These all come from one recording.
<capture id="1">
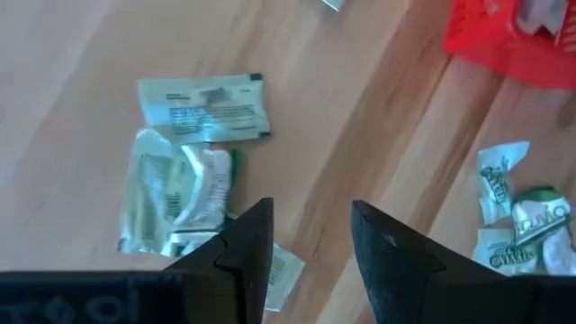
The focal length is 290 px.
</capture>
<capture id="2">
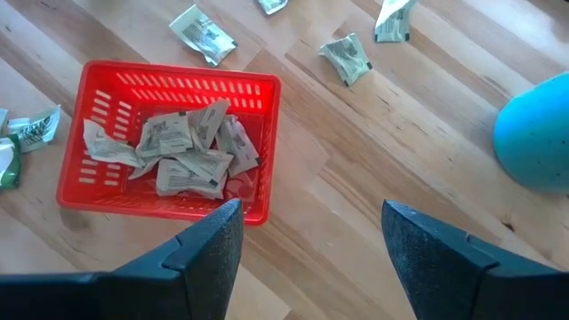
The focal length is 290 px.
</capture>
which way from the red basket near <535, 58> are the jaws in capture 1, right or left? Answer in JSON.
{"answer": "left"}
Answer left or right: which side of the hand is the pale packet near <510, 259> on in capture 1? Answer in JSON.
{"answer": "right"}
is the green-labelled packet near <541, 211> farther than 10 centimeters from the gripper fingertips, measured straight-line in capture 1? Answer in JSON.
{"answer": true}
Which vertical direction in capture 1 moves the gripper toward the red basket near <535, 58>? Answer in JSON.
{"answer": "up"}
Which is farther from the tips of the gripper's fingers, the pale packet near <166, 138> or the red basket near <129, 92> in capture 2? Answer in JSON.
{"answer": "red basket"}
